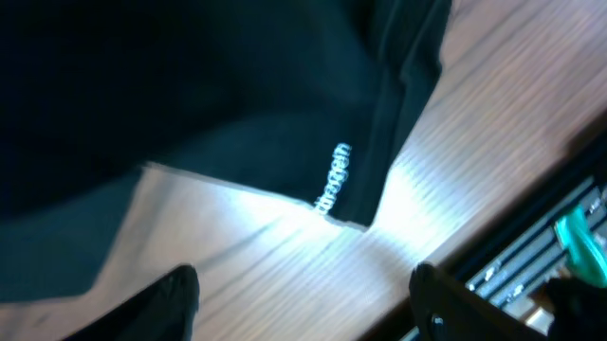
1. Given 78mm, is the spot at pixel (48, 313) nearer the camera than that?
no
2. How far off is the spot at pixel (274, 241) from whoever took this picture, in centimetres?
~19.0cm
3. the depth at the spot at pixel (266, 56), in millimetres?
~143mm
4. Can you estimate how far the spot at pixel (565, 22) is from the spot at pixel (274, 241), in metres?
~0.223m
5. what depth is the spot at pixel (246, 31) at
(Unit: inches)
~5.4in
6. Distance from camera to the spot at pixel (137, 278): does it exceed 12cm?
yes
